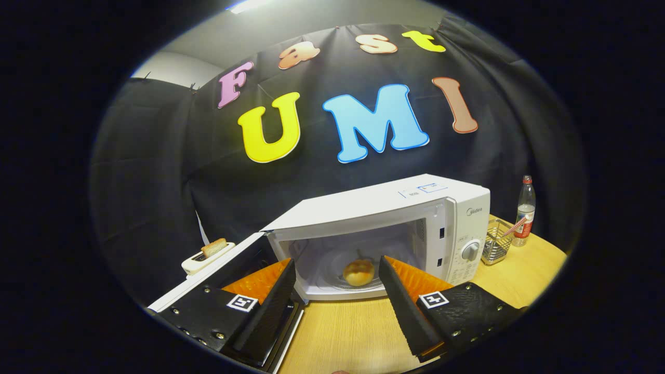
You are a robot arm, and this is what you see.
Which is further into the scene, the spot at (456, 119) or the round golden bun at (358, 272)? The spot at (456, 119)
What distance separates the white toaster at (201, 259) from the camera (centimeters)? 32.6 cm
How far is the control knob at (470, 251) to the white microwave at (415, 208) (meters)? 0.143 m
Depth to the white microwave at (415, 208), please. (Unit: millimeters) 224 mm
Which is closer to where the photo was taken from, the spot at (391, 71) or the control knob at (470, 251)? The control knob at (470, 251)
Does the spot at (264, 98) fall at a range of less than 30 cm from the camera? No
